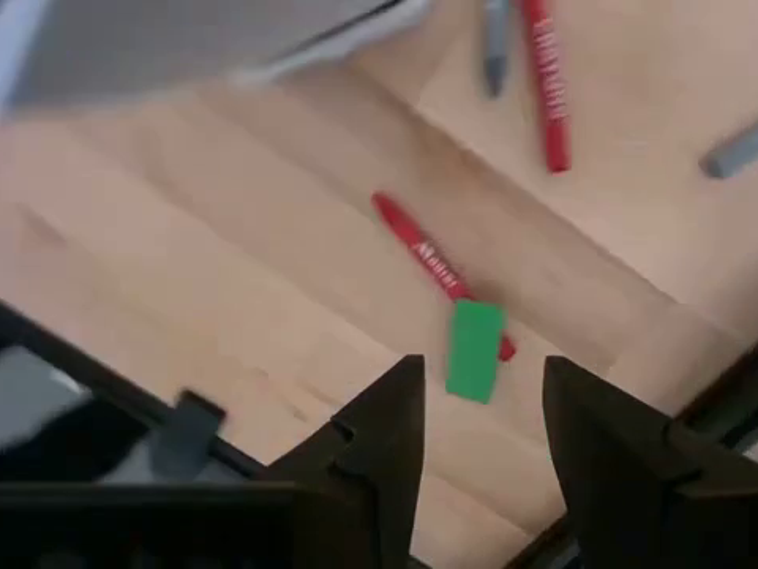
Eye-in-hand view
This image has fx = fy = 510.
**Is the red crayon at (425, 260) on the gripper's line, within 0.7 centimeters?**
No.

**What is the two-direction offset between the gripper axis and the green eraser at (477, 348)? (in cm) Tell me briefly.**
Move 0.5 centimeters to the right and 4.2 centimeters down.

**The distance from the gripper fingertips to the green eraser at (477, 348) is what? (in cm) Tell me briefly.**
Estimated at 10.1 centimeters.

